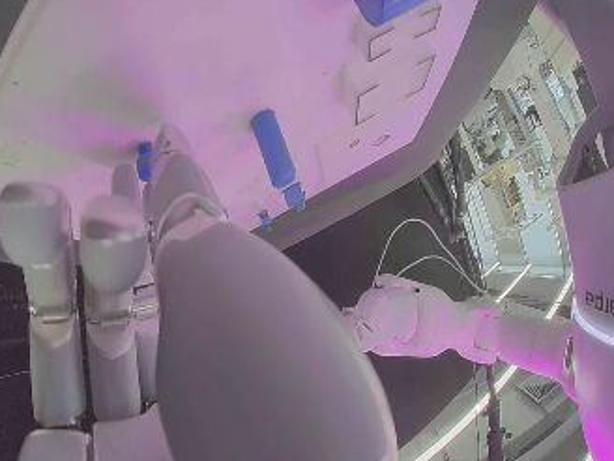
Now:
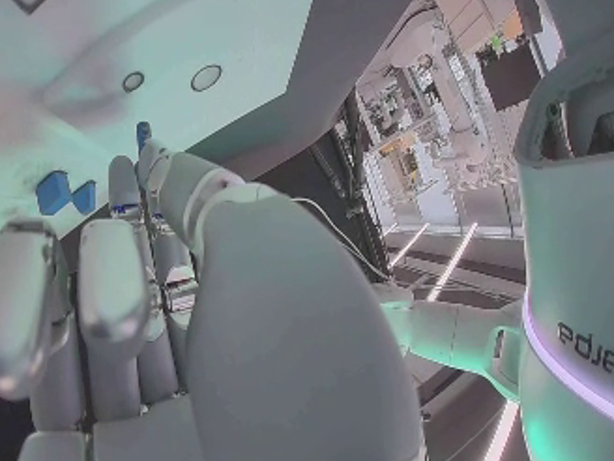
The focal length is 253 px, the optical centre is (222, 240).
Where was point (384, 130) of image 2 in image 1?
[487, 157]
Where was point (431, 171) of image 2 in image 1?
[535, 203]
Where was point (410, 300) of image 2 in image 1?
[500, 312]
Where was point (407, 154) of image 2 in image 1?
[510, 184]
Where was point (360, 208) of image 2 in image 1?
[461, 234]
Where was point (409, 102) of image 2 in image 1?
[510, 126]
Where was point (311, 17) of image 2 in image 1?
[432, 102]
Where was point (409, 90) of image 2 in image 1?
[510, 114]
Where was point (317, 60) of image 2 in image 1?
[432, 121]
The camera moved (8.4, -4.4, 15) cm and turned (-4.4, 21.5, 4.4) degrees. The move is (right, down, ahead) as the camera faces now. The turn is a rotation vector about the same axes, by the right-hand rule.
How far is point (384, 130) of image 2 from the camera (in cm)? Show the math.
In image 1: (487, 157)
Lens distortion: too large to triangulate
Estimated depth ≈ 275.5 cm
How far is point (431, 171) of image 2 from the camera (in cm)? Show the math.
In image 1: (535, 203)
Lens distortion: too large to triangulate
Estimated depth ≈ 267.8 cm
